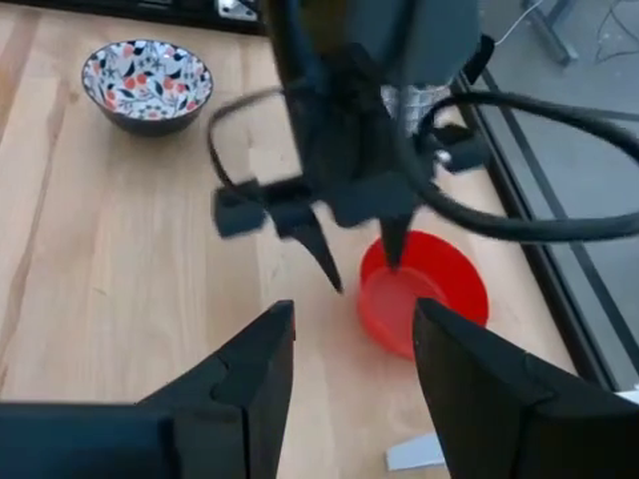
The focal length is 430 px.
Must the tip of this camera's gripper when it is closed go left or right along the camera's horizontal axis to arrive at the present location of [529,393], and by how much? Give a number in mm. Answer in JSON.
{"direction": "right", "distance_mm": 22}

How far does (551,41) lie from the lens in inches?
106.86

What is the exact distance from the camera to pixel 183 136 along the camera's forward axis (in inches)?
17.88

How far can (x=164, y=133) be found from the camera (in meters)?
0.43

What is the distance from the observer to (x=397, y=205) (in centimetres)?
23.7

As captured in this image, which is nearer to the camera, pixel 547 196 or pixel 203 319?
pixel 203 319

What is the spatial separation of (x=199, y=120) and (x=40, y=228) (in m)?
0.20

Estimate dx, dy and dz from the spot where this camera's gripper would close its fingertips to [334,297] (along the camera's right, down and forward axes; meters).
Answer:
(0.006, 0.034, 0.286)

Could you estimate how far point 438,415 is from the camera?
8.9 centimetres

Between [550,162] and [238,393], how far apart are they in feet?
7.51

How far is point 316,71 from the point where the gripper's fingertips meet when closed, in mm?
170

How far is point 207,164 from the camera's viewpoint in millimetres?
441

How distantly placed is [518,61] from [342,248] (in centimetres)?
257.4

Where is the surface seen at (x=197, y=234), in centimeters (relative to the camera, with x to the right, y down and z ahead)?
(-11.3, -0.4, 39.4)

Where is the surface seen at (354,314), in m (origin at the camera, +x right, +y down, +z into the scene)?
(0.031, 0.068, 0.391)

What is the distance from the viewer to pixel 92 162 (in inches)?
16.03

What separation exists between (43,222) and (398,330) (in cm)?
32.5

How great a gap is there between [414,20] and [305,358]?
0.873 feet

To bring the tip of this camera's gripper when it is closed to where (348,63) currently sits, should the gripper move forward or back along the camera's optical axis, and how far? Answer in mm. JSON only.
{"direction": "forward", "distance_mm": 75}

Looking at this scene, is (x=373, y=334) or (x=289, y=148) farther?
(x=289, y=148)

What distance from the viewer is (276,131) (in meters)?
0.49

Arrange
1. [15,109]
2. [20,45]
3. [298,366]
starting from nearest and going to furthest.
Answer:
1. [298,366]
2. [15,109]
3. [20,45]

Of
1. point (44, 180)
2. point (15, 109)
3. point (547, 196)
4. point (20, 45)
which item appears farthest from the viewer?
point (547, 196)

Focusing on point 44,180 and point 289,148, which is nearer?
point 44,180

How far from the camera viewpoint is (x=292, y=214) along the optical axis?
0.28 meters

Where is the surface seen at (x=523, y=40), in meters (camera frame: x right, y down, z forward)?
(1.252, -1.223, 2.665)

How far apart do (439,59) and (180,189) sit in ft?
0.97
